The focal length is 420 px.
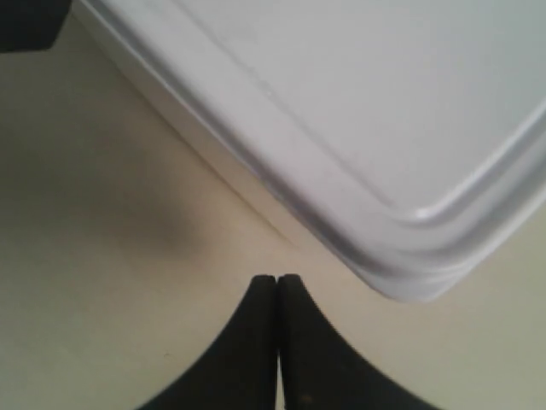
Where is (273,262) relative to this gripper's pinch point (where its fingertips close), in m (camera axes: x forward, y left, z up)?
(0.041, 0.001, 0.006)

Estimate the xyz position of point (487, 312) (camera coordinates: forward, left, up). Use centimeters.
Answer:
(16.6, -8.5, -4.8)

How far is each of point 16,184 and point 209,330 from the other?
8.9 cm

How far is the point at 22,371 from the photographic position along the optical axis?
5.60 inches

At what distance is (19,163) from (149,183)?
0.158ft

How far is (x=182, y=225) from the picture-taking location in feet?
0.53

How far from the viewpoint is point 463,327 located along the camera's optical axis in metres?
0.16

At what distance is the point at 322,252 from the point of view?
164 mm

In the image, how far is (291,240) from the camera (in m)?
0.16

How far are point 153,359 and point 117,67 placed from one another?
11.3cm

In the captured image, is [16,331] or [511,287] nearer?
[16,331]

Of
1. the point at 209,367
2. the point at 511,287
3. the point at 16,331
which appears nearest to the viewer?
the point at 209,367

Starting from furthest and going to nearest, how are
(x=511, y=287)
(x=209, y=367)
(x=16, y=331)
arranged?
1. (x=511, y=287)
2. (x=16, y=331)
3. (x=209, y=367)

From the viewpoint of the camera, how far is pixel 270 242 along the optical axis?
0.16 m

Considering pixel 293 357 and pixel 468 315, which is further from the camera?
pixel 468 315

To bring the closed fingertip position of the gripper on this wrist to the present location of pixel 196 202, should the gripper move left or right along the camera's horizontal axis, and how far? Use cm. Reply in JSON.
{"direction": "left", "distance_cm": 3.1}

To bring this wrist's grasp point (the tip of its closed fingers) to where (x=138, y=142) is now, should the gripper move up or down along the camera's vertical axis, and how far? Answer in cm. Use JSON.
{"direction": "up", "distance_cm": 5.2}

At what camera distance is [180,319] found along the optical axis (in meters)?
0.15

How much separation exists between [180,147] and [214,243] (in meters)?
0.04

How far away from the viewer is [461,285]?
16.8 cm

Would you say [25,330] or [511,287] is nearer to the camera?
[25,330]

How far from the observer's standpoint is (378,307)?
0.16 metres

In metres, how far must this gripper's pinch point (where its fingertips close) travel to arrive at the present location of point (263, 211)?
0.05

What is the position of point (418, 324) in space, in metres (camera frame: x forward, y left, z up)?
(0.162, -0.056, -0.052)

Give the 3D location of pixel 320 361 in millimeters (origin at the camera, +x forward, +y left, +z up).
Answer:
(74, -8, -30)

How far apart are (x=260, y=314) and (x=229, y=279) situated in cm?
6.7

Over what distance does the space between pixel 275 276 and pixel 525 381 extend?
103mm
